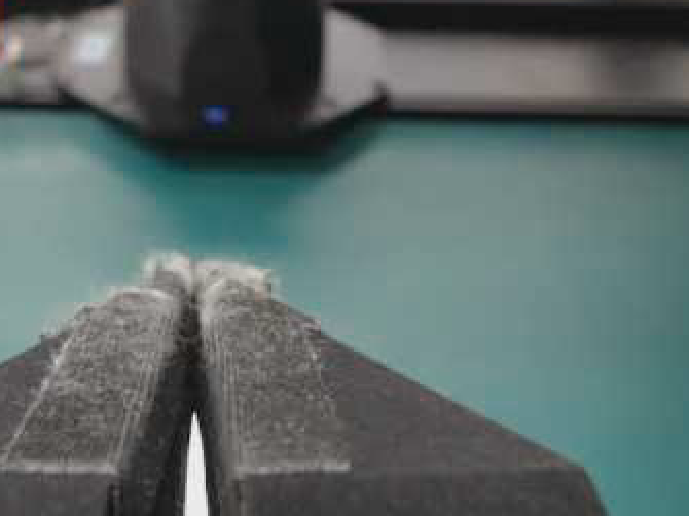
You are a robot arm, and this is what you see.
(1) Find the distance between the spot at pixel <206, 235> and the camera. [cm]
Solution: 69.4 centimetres
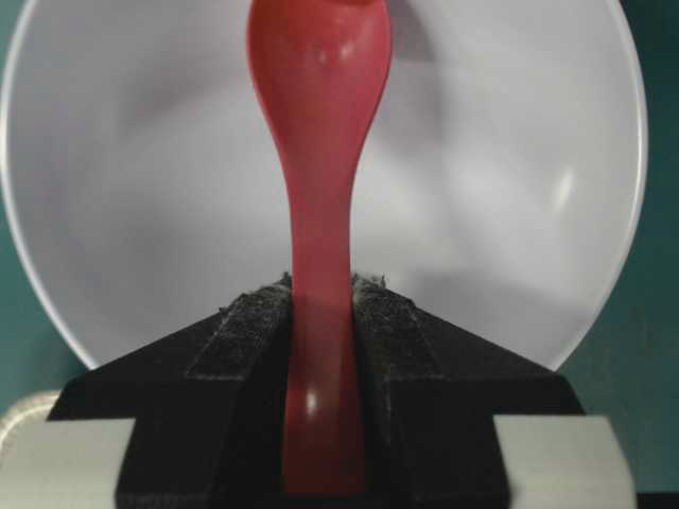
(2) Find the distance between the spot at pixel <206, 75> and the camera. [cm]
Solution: 20.5 centimetres
